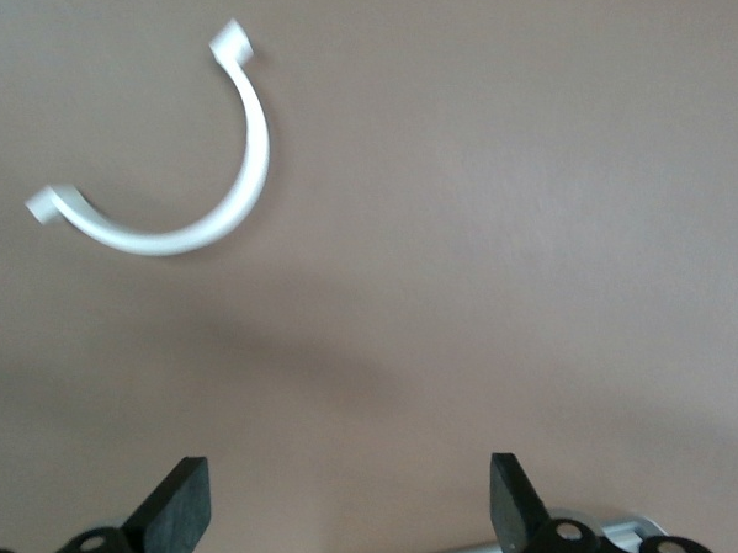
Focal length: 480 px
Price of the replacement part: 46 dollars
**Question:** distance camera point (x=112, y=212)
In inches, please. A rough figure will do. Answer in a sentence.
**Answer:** Point (x=112, y=212) lies at roughly 14 in from the camera.

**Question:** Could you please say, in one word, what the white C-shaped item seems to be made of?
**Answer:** Plastic

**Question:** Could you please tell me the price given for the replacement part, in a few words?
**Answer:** 46 dollars

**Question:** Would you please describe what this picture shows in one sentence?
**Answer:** A white, C-shaped piece with squared ends lies on a plain brownish surface, with two dark gripper fingers at the bottom edge and a pale, partly hidden item by the right one.

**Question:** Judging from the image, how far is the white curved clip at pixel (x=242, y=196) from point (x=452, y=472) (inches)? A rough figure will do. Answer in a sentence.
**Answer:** The distance from the white curved clip at pixel (x=242, y=196) to point (x=452, y=472) is 11 in.

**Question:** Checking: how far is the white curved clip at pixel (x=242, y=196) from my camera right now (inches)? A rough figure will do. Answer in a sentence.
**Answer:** The white curved clip at pixel (x=242, y=196) has a depth from the camera of 14 in.

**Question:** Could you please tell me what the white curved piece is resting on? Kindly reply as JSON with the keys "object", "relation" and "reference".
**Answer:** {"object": "white curved piece", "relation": "on", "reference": "plain brownish surface"}

